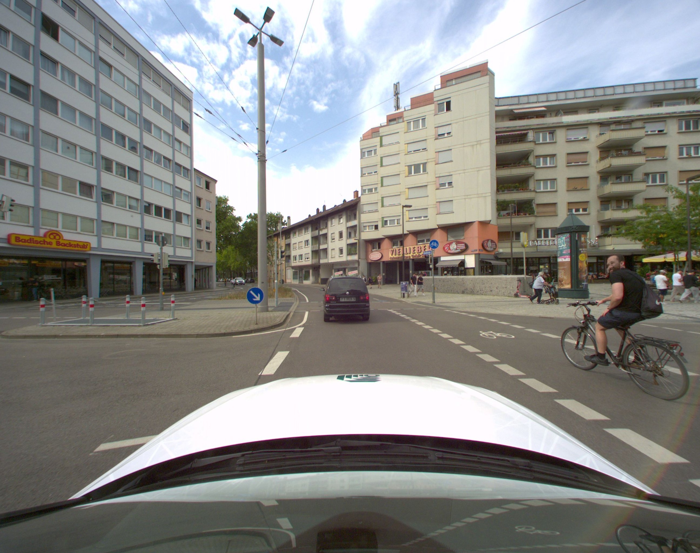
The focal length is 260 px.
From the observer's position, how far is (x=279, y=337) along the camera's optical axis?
747 centimetres

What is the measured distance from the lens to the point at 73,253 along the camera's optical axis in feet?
66.9

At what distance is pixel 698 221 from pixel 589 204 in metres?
14.0

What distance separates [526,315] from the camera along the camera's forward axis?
1107 cm

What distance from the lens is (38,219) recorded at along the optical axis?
60.5 feet

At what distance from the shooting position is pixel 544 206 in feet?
98.2

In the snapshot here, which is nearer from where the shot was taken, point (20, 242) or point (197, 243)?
point (20, 242)

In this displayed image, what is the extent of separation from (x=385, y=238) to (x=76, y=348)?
34138 millimetres

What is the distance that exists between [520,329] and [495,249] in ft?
79.5

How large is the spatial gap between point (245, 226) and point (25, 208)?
60.5 meters

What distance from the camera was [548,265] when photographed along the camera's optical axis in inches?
1181

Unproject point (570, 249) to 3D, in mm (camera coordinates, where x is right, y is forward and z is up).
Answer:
(13269, 16133, 1556)

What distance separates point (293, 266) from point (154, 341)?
2128 inches

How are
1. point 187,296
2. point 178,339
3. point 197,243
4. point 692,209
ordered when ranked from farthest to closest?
point 197,243
point 187,296
point 692,209
point 178,339

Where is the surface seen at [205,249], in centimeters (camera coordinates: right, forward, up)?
(-2068, 3632, 352)

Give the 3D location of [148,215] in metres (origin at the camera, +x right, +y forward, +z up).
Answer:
(-21.62, 27.44, 6.11)

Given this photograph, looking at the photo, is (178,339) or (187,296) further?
(187,296)

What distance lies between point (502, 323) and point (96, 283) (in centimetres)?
3034

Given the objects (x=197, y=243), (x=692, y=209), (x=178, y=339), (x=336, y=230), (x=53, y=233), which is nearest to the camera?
(x=178, y=339)

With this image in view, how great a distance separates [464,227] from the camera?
93.0ft

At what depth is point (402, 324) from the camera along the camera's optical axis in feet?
29.3

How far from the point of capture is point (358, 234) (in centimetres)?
4105

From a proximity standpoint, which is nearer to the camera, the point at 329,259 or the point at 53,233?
the point at 53,233
